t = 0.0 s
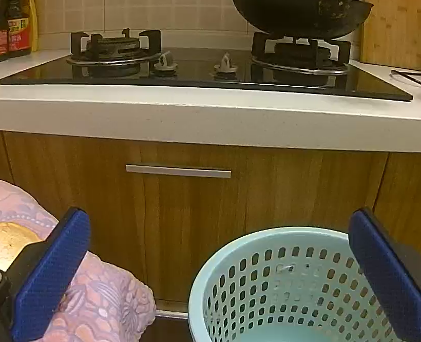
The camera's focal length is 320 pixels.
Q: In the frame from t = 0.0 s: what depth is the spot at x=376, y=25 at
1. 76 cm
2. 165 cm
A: 1
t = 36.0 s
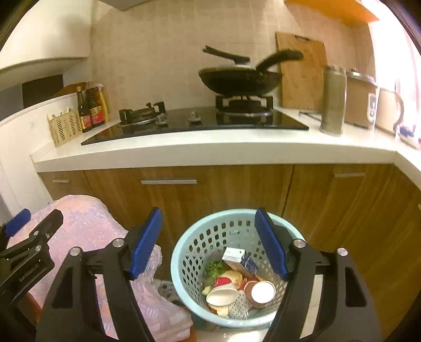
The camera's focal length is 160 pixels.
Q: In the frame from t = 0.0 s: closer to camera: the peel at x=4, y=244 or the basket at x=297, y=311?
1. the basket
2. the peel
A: 2
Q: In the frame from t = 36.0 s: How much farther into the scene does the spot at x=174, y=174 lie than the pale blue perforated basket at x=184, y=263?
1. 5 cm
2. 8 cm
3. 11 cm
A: 2
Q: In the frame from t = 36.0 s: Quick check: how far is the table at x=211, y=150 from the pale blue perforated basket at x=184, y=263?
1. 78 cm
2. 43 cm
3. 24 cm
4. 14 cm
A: 3
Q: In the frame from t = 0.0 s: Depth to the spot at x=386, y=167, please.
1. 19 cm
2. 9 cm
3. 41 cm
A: 3
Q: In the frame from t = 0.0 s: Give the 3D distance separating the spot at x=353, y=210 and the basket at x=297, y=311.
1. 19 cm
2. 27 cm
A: 1
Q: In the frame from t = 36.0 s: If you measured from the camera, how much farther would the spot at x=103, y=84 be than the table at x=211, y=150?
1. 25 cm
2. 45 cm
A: 2
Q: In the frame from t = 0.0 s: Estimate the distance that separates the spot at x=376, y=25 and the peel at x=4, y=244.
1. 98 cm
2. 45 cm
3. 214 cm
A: 1
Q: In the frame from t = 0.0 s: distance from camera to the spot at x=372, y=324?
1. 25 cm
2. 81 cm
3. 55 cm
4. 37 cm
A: 4
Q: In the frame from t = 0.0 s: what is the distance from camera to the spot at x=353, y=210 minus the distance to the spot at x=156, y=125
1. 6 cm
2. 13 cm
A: 1
